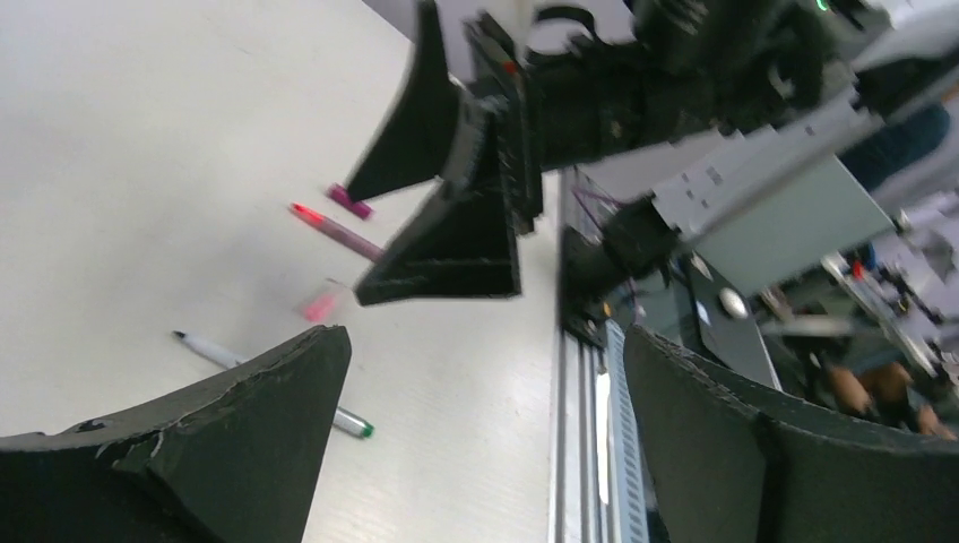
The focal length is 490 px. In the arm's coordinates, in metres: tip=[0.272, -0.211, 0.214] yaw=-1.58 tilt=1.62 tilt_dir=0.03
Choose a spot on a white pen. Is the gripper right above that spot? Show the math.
White pen: at (351, 423)
Spot straight below the gripper: (264, 511)
Offset right in the image: about 0.036 m
Offset up in the image: about 0.061 m
Image right, in the arm's axes = (cos(yaw), sin(yaw)) = (cos(-1.58), sin(-1.58)) = (-0.009, -1.000)
Image up, in the arm's axes = (-sin(yaw), cos(yaw)) = (1.000, -0.009)
Move = offset right * image right + offset up * image up = 0.036 * (-0.009, -1.000) + 0.061 * (1.000, -0.009) = (0.061, -0.037) m
Target = tip + move = (0.272, -0.211) + (0.061, -0.037) = (0.333, -0.248) m
Distance to move = sqrt(0.061^2 + (-0.037)^2) = 0.071 m
Lined up (within 0.02 m)? 0.071 >= 0.02, so no
